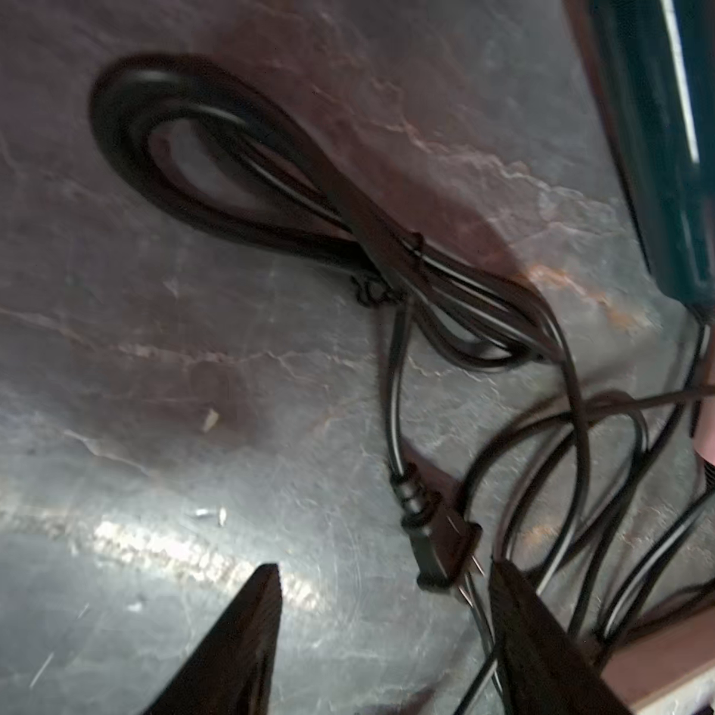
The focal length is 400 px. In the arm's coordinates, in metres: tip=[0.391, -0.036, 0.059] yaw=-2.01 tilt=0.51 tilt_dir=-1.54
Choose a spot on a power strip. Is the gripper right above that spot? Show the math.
Power strip: pixel (672, 674)
Going straight down, the gripper lands at: (326, 486)
Error right in the image ~ 0.194 m
Error up in the image ~ -0.153 m
Image right, in the arm's axes = (cos(yaw), sin(yaw)) = (cos(-2.01), sin(-2.01)) = (-0.425, -0.905)
Image up, in the arm's axes = (-sin(yaw), cos(yaw)) = (0.905, -0.425)
Move = error right * image right + error up * image up = 0.194 * (-0.425, -0.905) + (-0.153) * (0.905, -0.425) = (-0.221, -0.111) m
Goal = tip + move = (0.391, -0.036) + (-0.221, -0.111) = (0.170, -0.147) m
Distance to move = sqrt((-0.221)**2 + (-0.111)**2) = 0.247 m
Lined up (within 0.02 m)? 0.247 >= 0.02, so no
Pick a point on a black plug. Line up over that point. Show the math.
Black plug: pixel (443, 537)
Going straight down, the gripper lands at: (326, 486)
Error right in the image ~ 0.036 m
Error up in the image ~ -0.020 m
Image right, in the arm's axes = (cos(yaw), sin(yaw)) = (cos(-2.01), sin(-2.01)) = (-0.425, -0.905)
Image up, in the arm's axes = (-sin(yaw), cos(yaw)) = (0.905, -0.425)
Move = error right * image right + error up * image up = 0.036 * (-0.425, -0.905) + (-0.020) * (0.905, -0.425) = (-0.033, -0.024) m
Goal = tip + move = (0.391, -0.036) + (-0.033, -0.024) = (0.358, -0.060) m
Distance to move = sqrt((-0.033)**2 + (-0.024)**2) = 0.041 m
Lined up already (within 0.02 m)? 0.041 >= 0.02, so no
